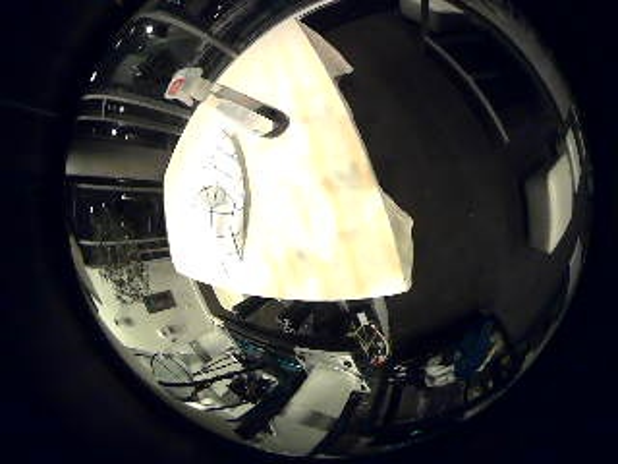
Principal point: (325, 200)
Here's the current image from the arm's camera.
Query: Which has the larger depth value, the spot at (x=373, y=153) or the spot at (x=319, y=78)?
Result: That's the spot at (x=373, y=153).
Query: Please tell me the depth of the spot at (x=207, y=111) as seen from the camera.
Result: Around 501 millimeters.
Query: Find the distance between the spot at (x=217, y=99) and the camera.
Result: Approximately 162 millimeters.
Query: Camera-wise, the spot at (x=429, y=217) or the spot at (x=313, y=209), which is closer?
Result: Should be the spot at (x=313, y=209).
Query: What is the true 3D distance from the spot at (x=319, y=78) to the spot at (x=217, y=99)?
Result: My estimate is 220 millimeters.
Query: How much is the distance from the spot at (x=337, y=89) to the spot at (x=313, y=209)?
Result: Approximately 246 millimeters.
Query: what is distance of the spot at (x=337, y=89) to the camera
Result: Close to 265 millimeters.
